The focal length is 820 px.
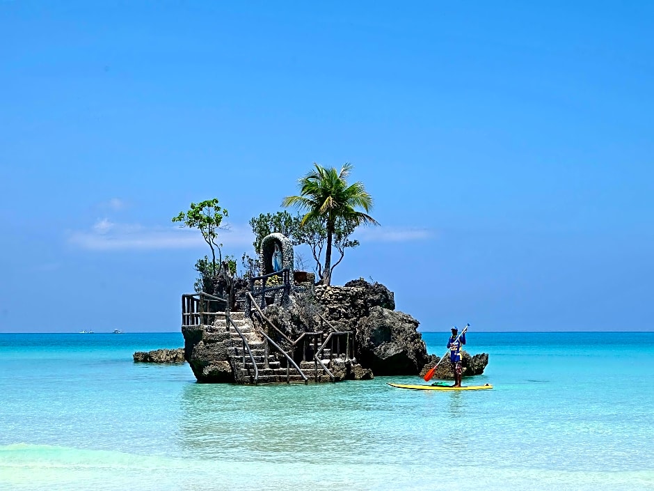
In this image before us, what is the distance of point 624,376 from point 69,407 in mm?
22335

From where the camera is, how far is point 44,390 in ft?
85.0

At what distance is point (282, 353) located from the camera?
24.5 meters

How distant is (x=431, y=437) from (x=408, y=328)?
1441 cm

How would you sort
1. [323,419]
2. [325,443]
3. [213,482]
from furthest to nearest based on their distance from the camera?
1. [323,419]
2. [325,443]
3. [213,482]

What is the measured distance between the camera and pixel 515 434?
15.1m

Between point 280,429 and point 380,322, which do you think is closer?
point 280,429

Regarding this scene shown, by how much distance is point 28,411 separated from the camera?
19594 millimetres

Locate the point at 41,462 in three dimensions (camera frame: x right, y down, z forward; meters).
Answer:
(-4.38, 3.33, 12.59)

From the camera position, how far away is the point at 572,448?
13.6 meters

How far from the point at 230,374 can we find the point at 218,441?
10237mm

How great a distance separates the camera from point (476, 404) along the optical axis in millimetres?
19812

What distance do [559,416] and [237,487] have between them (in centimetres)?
956

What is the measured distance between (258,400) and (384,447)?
7.14 m

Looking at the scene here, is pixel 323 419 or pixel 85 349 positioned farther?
pixel 85 349

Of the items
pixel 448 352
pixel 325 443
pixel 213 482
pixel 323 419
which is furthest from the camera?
pixel 448 352

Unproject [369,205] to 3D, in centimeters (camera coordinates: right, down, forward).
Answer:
(175, -165, 3362)

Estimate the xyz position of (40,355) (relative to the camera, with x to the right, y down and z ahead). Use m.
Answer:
(-20.61, 7.91, 59.03)

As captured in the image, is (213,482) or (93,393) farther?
(93,393)

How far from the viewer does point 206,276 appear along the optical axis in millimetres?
28625

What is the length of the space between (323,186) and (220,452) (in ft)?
68.2

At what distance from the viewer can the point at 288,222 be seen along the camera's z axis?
1577 inches

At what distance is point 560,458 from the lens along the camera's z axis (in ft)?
41.9
